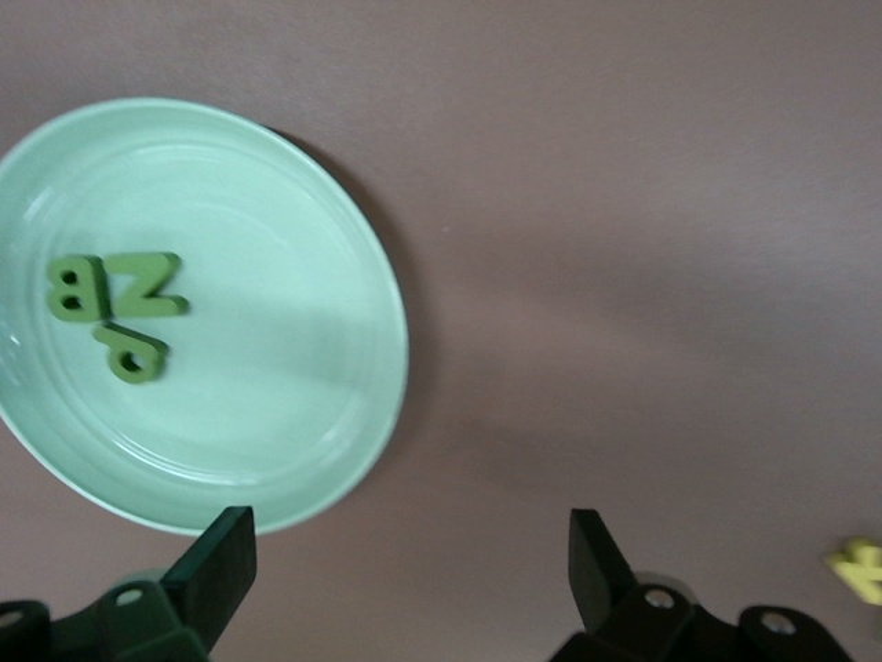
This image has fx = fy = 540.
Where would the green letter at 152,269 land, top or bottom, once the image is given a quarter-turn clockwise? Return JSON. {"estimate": "top"}
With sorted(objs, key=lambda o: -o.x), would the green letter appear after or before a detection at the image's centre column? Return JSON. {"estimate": "after"}
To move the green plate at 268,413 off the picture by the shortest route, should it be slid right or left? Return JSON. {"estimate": "left"}
